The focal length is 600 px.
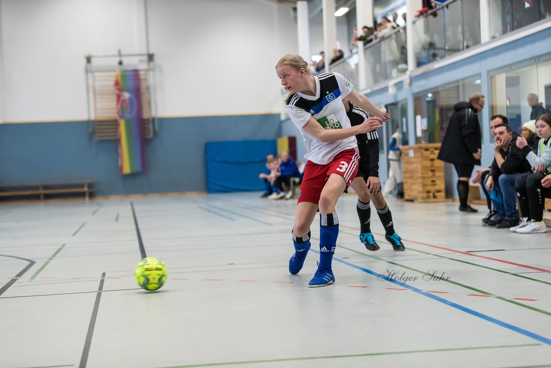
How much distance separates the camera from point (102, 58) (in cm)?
2448

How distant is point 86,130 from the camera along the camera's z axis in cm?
2448

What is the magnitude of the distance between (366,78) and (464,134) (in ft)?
27.6

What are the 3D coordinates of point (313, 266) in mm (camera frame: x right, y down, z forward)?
(307, 668, 4855)

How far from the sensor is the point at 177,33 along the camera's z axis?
25219 mm

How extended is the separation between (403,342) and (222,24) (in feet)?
80.2

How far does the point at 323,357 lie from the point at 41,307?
6.66 feet

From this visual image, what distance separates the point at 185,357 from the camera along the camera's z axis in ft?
8.06

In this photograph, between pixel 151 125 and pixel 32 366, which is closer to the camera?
pixel 32 366

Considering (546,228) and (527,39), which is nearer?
(546,228)

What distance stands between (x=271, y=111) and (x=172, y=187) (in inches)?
212

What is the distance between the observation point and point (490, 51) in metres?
11.0

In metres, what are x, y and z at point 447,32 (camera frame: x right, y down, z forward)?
(3.62, -3.20, 12.72)

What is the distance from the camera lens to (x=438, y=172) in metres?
12.8

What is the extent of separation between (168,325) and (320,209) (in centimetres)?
141

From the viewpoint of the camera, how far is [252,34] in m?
26.0

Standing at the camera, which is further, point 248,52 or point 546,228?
point 248,52

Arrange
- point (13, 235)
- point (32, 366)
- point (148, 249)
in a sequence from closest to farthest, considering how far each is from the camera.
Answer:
point (32, 366)
point (148, 249)
point (13, 235)

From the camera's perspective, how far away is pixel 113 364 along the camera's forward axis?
7.88 feet

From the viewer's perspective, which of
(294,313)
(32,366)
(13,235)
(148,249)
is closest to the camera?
(32,366)

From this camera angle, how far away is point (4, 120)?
23.9m

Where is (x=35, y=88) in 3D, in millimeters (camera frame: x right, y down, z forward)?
(-9524, -3808, 23953)

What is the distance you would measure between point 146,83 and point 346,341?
23392 millimetres
